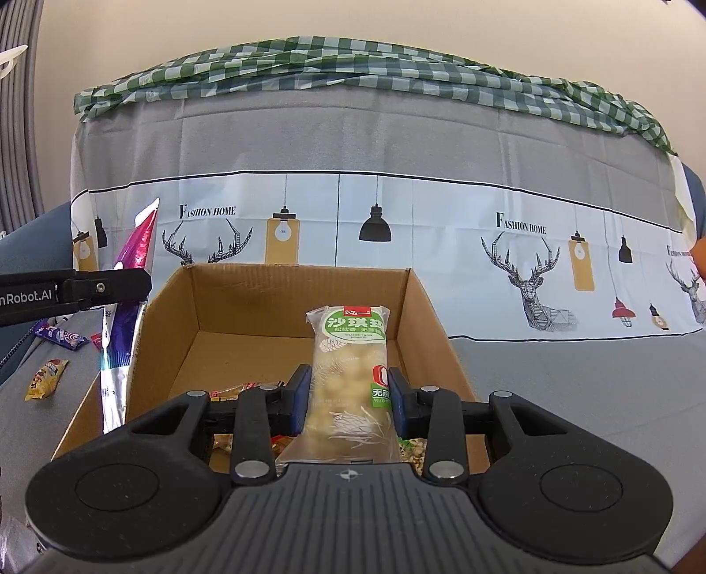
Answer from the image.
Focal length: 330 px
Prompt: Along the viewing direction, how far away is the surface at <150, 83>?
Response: 45.9cm

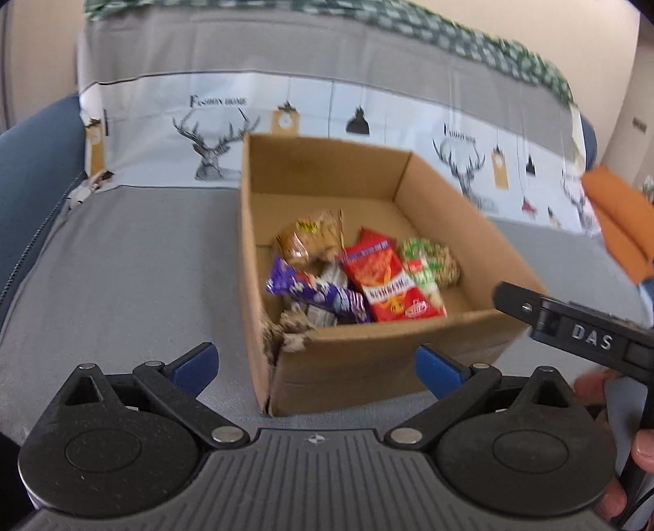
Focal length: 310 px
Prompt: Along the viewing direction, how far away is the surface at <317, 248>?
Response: 35.0cm

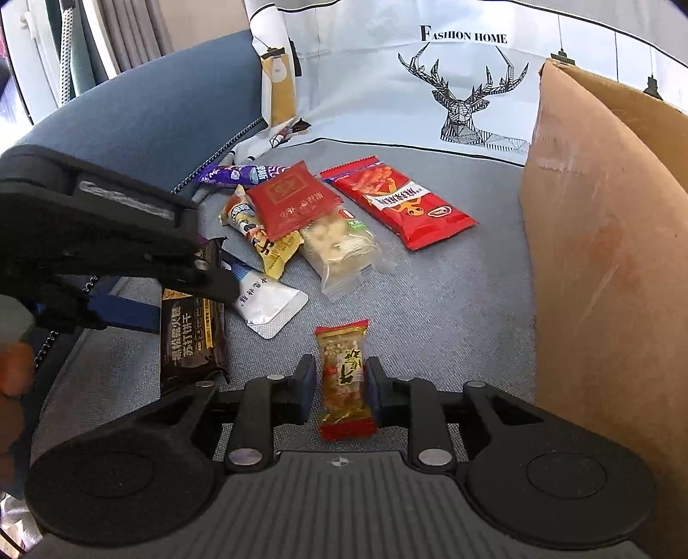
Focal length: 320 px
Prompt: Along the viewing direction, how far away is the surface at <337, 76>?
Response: 41.3cm

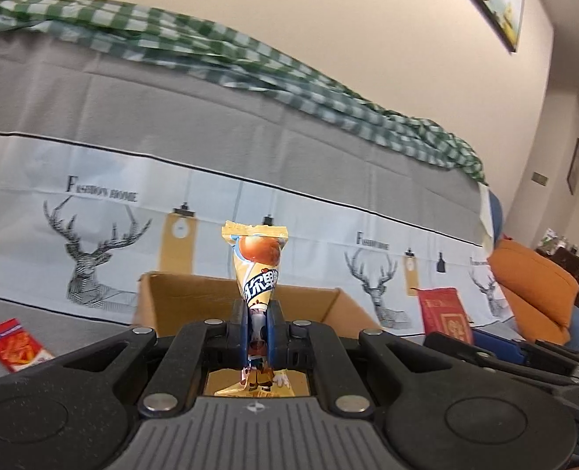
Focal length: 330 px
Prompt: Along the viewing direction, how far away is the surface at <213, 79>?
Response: 54.1cm

